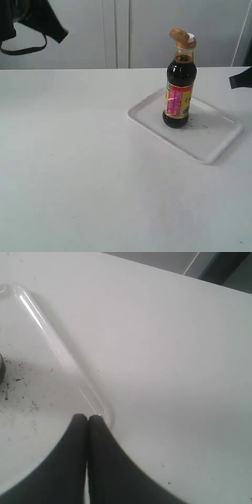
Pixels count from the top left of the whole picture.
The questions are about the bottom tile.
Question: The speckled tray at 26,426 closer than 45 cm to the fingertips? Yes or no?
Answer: yes

